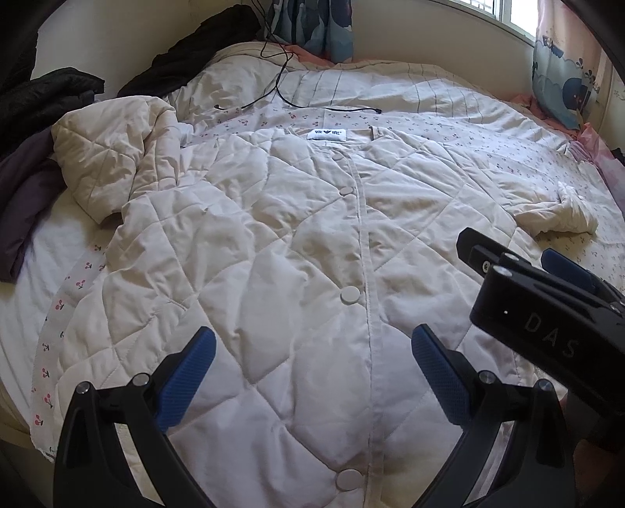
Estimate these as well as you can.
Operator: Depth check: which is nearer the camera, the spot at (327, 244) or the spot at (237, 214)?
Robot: The nearer one is the spot at (327, 244).
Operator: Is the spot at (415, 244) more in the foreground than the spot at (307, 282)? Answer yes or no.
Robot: No
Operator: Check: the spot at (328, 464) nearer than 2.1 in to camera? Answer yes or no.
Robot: No
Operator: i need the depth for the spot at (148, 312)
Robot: Around 6.7 in.
